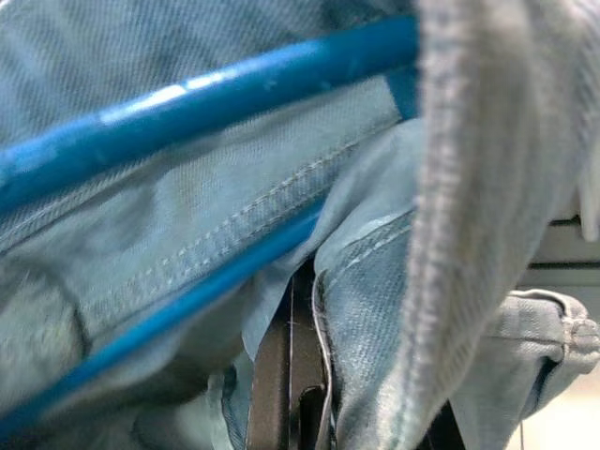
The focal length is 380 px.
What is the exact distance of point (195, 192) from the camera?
8.7 centimetres

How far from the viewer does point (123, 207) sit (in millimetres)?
89

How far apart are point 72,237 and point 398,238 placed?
0.077 metres

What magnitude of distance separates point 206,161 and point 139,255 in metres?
0.029

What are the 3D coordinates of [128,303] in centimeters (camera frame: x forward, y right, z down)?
(9.4, -4.2, 2.1)

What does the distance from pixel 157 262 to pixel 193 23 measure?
0.053 metres

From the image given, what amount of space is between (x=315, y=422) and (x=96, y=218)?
2.65 inches

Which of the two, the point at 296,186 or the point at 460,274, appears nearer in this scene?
the point at 460,274

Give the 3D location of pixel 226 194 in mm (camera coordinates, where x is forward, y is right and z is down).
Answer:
(86, -17, -6)

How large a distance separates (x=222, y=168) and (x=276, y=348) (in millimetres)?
41

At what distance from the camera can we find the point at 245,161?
84 millimetres

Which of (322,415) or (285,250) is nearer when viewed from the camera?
(322,415)

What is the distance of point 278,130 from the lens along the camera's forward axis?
8.1 centimetres

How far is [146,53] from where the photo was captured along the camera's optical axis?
72mm

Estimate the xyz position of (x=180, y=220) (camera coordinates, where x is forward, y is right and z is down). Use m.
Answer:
(0.089, -0.028, 0.000)

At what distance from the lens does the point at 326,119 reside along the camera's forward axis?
7.7cm

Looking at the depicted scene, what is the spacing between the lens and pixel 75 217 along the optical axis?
0.293 ft

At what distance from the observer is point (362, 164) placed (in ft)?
0.231

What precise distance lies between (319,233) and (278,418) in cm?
3.3

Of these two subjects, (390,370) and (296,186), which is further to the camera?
(296,186)

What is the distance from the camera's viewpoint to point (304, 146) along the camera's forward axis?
0.080 meters
